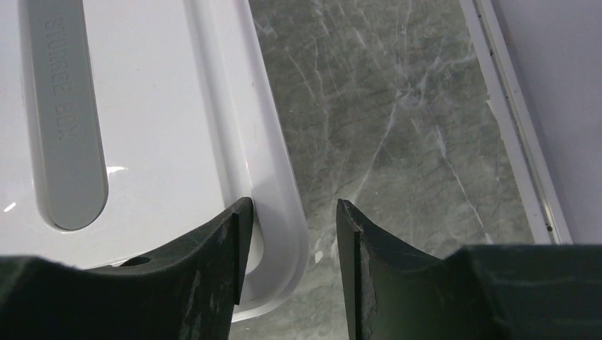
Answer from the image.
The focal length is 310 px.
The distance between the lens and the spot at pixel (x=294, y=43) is 12.8 inches.
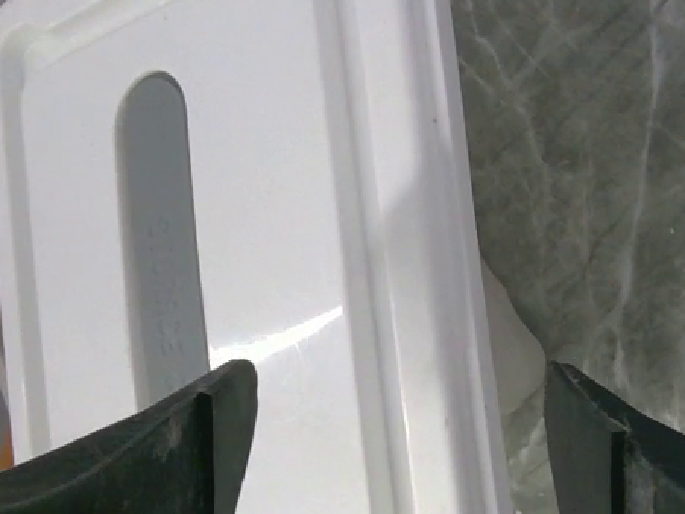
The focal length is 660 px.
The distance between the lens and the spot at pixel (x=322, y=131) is 7.7 inches.
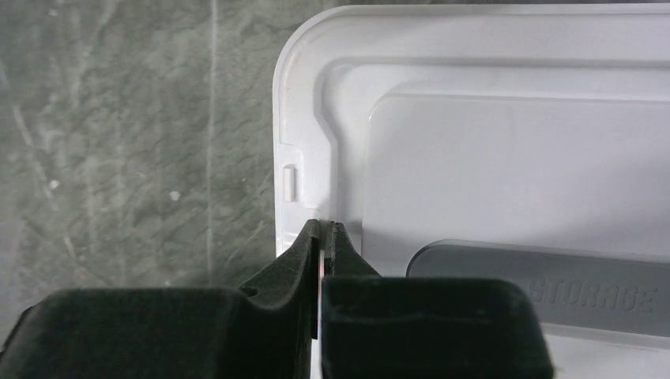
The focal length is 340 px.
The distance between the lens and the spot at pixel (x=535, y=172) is 5.8 inches.
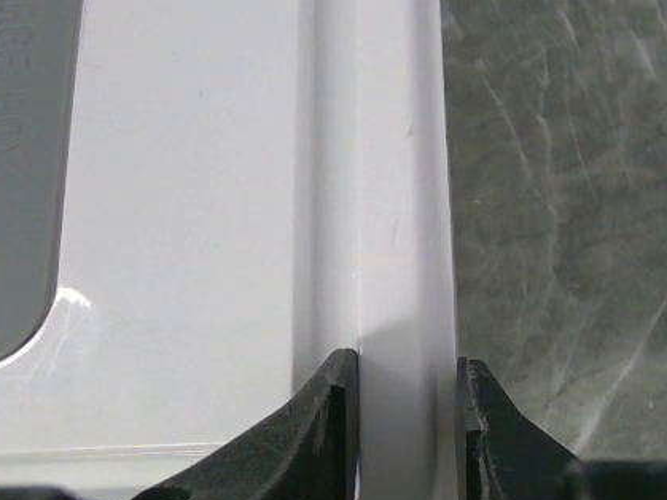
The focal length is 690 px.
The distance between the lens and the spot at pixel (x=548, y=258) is 11.8 inches.
